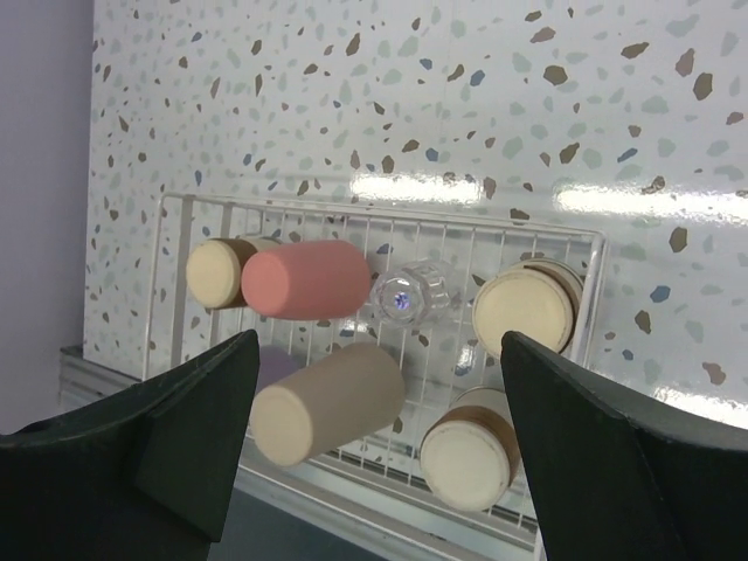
Edge to edge, the beige cup at (346, 396) spans 0.066 m.
Between the tan-based cup at (469, 449) and the beige cup at (346, 396), the more distant from the lens is the beige cup.
